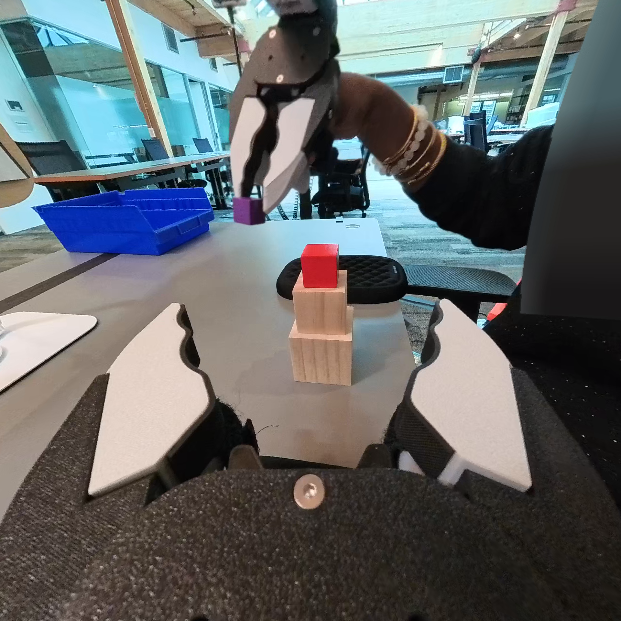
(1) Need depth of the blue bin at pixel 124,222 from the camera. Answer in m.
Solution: Estimated at 0.511 metres.
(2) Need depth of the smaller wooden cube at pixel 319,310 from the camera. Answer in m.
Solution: Estimated at 0.196 metres.
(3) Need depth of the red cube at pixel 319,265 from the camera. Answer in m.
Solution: Estimated at 0.182 metres.
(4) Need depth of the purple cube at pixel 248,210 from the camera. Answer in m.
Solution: Estimated at 0.216 metres.
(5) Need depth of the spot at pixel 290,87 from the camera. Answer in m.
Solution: Estimated at 0.212 metres.
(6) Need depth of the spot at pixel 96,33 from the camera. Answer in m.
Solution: Estimated at 4.151 metres.
